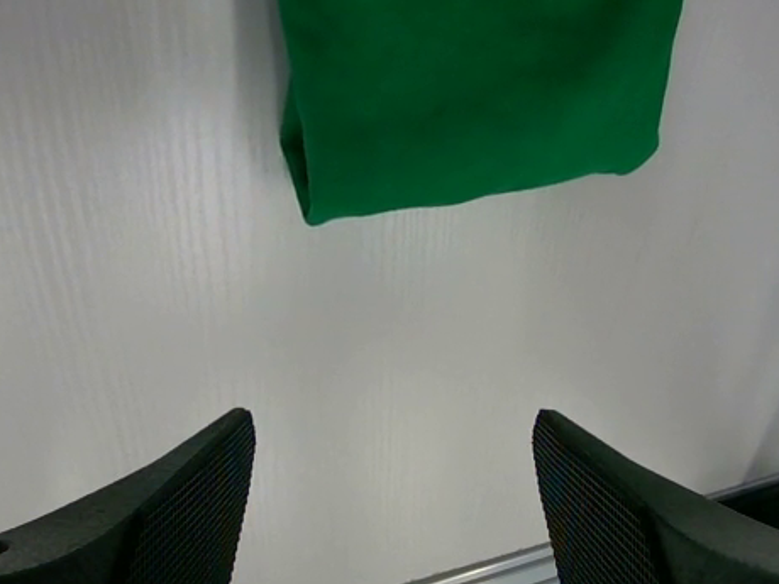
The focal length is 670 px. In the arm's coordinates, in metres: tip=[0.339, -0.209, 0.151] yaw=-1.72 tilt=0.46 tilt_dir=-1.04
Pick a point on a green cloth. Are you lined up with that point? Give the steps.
Green cloth: pixel (469, 66)
Spot straight below the gripper: (266, 202)
Error right in the picture: about 0.067 m
Error up in the picture: about 0.051 m
Picture right, in the arm's axes = (cos(yaw), sin(yaw)) = (cos(-1.72), sin(-1.72)) = (-0.149, -0.989)
Picture up, in the arm's axes = (-sin(yaw), cos(yaw)) = (0.989, -0.149)
Move = error right * picture right + error up * picture up = 0.067 * (-0.149, -0.989) + 0.051 * (0.989, -0.149) = (0.040, -0.074) m
Target = tip + move = (0.339, -0.209) + (0.040, -0.074) = (0.379, -0.283) m
Length of the move = sqrt(0.040^2 + (-0.074)^2) = 0.084 m
Lined up (within 0.02 m)? 0.084 >= 0.02, so no
